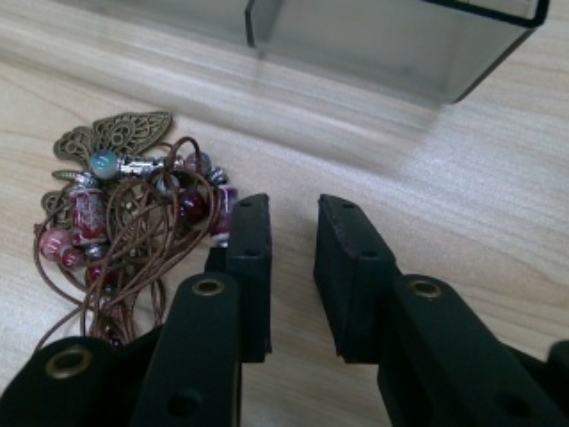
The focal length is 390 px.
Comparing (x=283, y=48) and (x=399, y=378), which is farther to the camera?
(x=283, y=48)

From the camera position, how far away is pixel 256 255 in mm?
73

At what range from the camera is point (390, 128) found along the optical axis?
12.2cm

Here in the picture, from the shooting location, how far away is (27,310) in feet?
0.353

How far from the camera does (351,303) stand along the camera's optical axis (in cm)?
7.5

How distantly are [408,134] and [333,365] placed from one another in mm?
72

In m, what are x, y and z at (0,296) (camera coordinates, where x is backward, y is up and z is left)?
(-0.108, -0.024, 0.084)

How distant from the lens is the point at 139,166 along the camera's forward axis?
0.112 metres

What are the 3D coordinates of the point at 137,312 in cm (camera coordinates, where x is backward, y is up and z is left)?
(-10.9, -2.8, 4.2)

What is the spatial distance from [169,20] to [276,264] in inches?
3.49

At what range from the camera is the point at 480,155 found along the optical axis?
12.0cm

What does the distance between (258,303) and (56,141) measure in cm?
9.0

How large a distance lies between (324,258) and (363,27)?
56 millimetres

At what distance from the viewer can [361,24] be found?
0.092m

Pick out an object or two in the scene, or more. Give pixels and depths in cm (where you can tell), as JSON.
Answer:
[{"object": "bronze filigree butterfly pendant", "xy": [118, 132], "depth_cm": 11.7}, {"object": "beaded cord necklace", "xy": [120, 214]}]

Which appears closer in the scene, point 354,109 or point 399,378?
point 399,378

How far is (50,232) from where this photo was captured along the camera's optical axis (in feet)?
0.345

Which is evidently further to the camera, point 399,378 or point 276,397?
point 276,397
